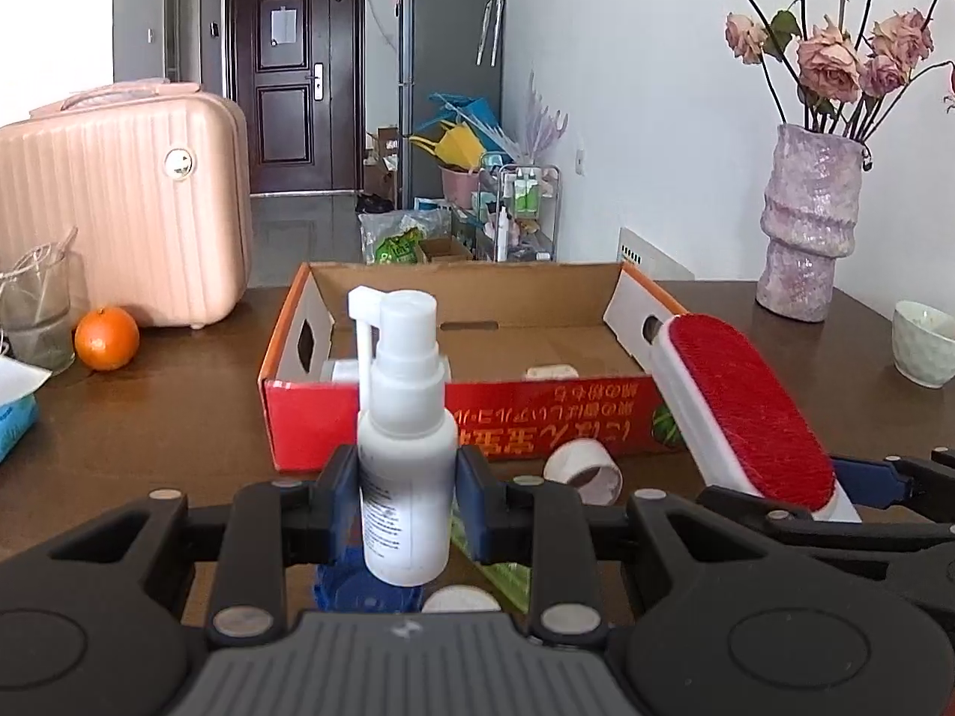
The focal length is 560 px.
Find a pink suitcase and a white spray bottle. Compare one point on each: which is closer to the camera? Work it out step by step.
Pink suitcase: at (135, 164), depth ≈ 46.6 cm
White spray bottle: at (405, 424), depth ≈ 12.7 cm
Depths: 12.7 < 46.6
Closer: white spray bottle
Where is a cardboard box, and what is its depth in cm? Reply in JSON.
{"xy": [506, 319], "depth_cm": 56.9}
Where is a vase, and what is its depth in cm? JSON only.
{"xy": [809, 214], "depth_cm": 53.5}
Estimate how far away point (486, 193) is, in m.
2.30
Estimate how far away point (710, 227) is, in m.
1.15
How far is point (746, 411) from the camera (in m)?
0.20
